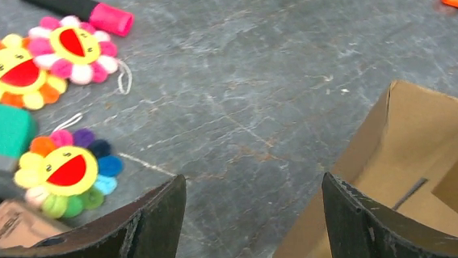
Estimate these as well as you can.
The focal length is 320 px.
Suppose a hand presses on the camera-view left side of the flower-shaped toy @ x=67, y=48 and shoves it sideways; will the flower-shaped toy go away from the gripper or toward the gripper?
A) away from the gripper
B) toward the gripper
B
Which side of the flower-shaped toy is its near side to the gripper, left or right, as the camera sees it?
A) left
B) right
B
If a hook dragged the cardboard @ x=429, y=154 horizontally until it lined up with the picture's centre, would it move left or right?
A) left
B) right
A
